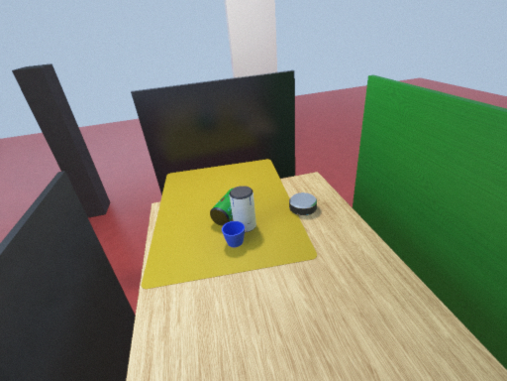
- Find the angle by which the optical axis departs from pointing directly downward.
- approx. 59°
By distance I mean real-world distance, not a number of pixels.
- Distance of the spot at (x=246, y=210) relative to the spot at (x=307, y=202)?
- approx. 20.2 cm
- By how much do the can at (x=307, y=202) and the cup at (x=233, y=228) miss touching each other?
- approx. 17.5 cm
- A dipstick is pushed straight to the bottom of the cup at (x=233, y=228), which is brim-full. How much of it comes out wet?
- approx. 4.3 cm
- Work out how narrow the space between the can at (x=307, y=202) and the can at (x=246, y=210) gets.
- approx. 11.8 cm
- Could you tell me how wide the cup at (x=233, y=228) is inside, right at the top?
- approx. 5.6 cm
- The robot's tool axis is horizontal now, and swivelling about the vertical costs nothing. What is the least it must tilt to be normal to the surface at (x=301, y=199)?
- approx. 90°
